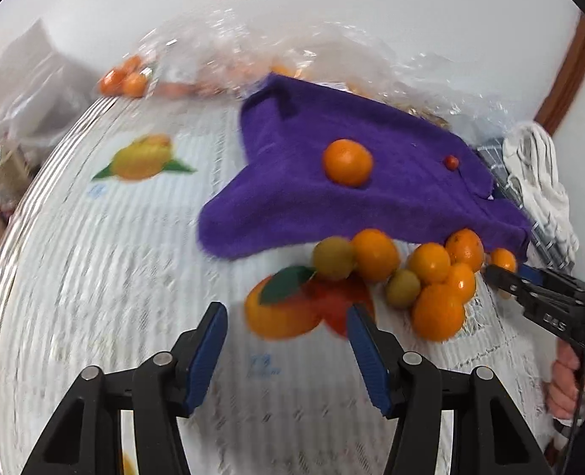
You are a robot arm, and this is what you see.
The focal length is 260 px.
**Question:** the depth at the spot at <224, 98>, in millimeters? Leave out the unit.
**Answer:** 271

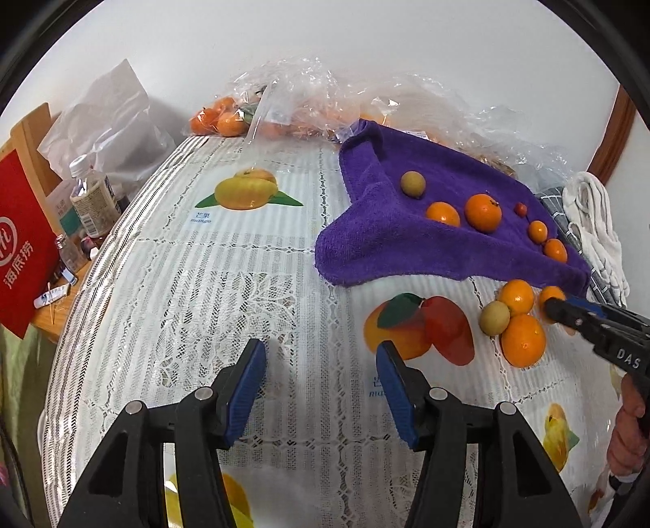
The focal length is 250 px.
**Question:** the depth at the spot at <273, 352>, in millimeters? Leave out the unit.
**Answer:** 124

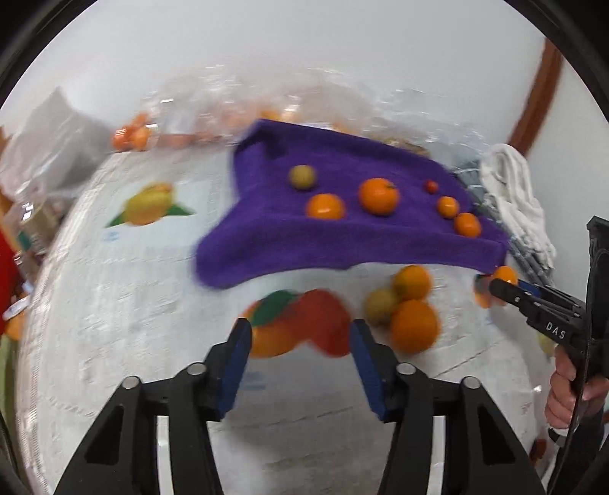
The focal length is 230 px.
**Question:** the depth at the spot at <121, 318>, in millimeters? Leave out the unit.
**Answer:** 122

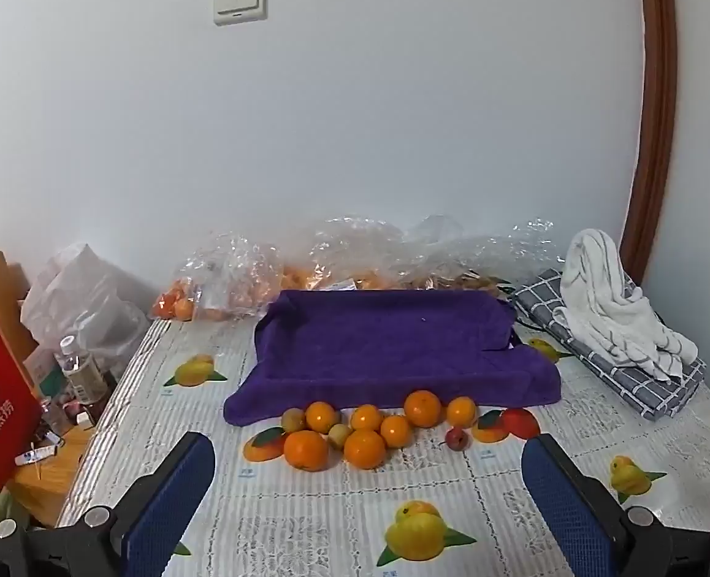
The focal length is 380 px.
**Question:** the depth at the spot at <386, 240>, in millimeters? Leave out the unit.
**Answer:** 618

